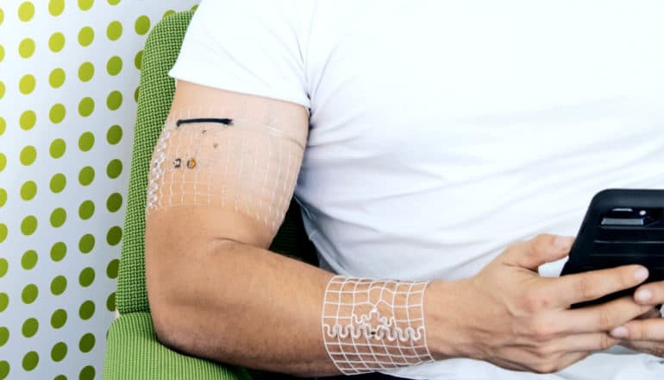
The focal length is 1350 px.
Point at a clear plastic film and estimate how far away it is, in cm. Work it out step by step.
Location: (228, 162)
Endpoints: (152, 164), (300, 161)
Size in pixels = √((300 − 152)² + (164 − 161)²) = 148 px
Real size ≈ 12.5 cm
Distance from the camera = focal length × real size ÷ size in pixels = 1350 × 12.5 ÷ 148 = 114.0 cm
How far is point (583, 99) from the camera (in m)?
1.150
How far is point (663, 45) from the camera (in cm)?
116.2
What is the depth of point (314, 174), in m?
1.231
